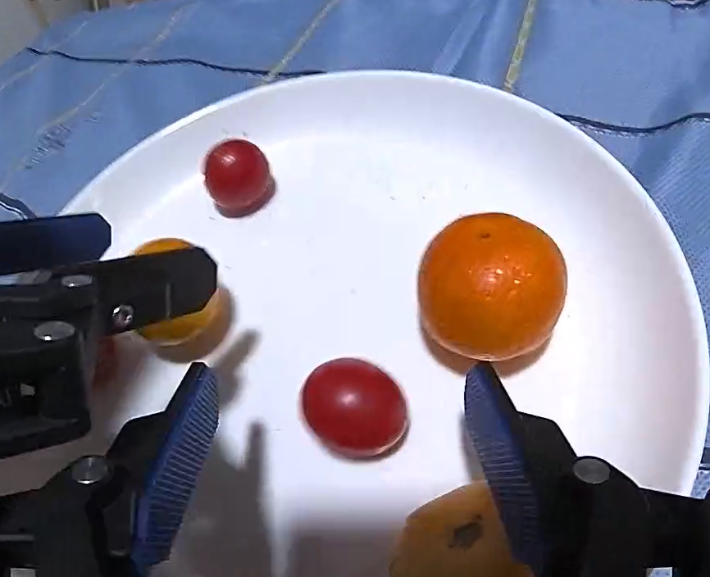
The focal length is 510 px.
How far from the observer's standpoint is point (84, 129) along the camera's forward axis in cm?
31.2

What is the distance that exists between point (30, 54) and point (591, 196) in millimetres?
570

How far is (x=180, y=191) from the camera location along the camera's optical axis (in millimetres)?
226

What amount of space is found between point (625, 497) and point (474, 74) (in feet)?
0.80

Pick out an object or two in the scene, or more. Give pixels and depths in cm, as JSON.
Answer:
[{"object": "tan fruit", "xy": [464, 571], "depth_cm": 9.8}, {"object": "red tomato", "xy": [353, 407], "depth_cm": 13.3}]

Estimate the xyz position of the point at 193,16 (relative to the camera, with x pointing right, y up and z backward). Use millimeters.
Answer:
(-143, 238, -383)

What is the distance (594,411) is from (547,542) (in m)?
0.09

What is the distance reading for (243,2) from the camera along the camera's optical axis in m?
0.38

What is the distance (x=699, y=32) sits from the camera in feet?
0.80

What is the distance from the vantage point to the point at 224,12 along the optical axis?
14.60 inches

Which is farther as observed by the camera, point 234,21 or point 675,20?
point 234,21

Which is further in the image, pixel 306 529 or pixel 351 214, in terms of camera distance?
pixel 351 214

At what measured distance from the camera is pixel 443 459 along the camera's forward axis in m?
0.15

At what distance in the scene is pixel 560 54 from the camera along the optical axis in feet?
0.84

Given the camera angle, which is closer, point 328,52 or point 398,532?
point 398,532

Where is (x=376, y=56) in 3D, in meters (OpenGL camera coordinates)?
(0.014, 0.144, -0.291)

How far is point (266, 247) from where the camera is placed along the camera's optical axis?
0.21 meters

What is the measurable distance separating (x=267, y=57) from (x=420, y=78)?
152 millimetres
